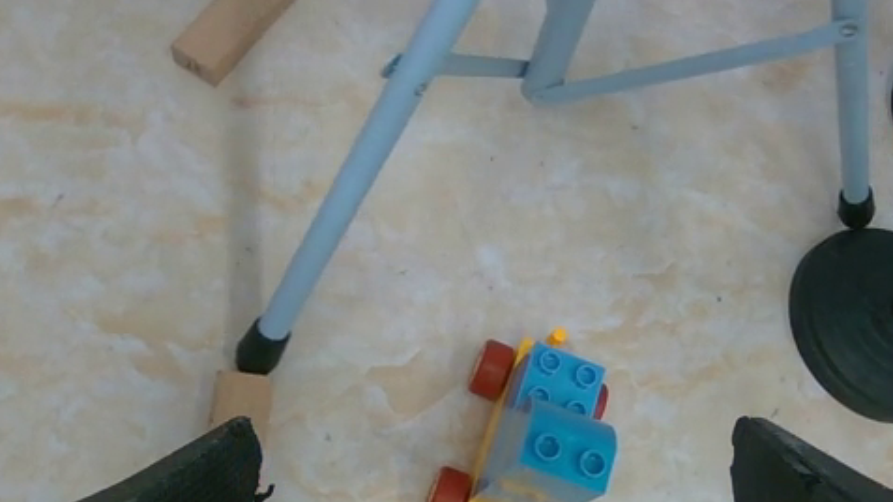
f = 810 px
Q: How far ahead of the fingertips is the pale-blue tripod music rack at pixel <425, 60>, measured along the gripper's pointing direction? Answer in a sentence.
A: The remaining forward travel before the fingers are even with the pale-blue tripod music rack is 17.6 cm.
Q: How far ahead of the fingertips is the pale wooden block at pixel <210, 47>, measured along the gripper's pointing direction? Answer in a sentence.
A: The remaining forward travel before the fingers are even with the pale wooden block at pixel <210, 47> is 28.8 cm.
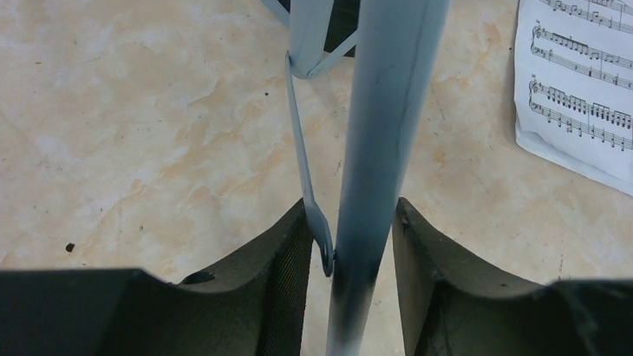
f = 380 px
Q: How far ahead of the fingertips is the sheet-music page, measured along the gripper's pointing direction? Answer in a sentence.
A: The remaining forward travel before the fingers are even with the sheet-music page is 20.3 cm.
